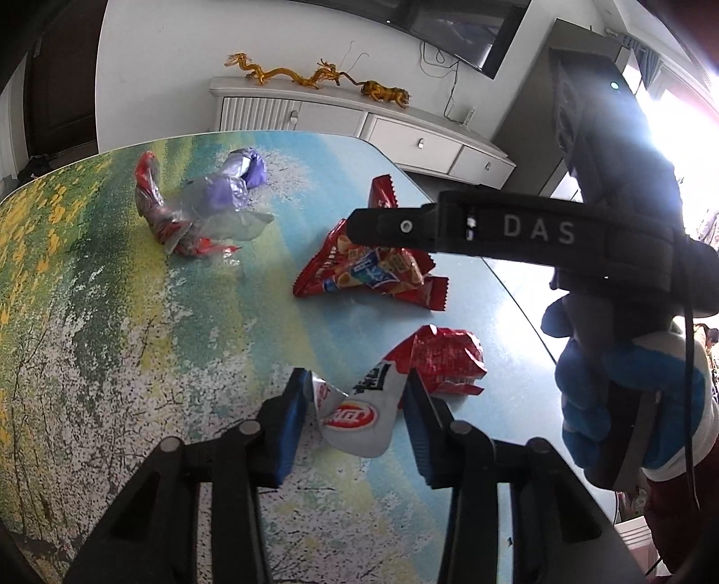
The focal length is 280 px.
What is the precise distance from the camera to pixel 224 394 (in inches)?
4.49

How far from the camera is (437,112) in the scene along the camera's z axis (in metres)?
1.331

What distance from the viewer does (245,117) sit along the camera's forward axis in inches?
30.33

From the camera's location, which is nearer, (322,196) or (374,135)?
(322,196)

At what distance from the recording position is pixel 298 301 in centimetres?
16.0

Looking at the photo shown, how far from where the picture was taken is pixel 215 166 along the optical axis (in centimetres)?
22.1

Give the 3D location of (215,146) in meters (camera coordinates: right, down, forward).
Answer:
(-0.159, -0.177, 0.246)

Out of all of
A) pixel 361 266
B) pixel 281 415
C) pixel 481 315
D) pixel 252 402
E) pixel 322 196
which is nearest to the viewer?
pixel 281 415

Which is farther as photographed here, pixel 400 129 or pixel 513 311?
pixel 400 129

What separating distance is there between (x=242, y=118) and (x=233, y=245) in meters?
0.939

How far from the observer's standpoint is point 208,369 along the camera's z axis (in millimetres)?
118

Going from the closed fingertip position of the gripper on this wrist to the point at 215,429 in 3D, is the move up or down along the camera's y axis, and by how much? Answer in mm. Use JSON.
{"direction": "down", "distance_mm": 22}

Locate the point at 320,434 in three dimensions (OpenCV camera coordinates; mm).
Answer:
(-16, 61, 117)

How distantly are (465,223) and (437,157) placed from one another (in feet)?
4.830

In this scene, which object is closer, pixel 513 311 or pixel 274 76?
pixel 513 311

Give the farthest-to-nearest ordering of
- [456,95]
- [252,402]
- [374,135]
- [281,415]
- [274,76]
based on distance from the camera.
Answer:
[456,95] → [374,135] → [274,76] → [252,402] → [281,415]

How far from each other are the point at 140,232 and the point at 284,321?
13.2cm

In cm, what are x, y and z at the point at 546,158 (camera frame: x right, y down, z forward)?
(125.4, -95.0, 130.4)

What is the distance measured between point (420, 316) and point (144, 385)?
0.559 feet

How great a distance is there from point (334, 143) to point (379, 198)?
0.251 metres

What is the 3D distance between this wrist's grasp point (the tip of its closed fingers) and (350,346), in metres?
0.024

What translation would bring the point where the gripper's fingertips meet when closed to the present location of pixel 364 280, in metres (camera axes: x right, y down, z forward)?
(0.005, -0.047, 0.023)

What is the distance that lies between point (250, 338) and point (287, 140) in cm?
27.5

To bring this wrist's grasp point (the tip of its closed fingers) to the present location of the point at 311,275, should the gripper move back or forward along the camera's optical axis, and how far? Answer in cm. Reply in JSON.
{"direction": "forward", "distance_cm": 3.3}

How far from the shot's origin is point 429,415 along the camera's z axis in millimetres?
86

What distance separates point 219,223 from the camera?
0.463 ft

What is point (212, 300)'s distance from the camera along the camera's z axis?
0.462 ft
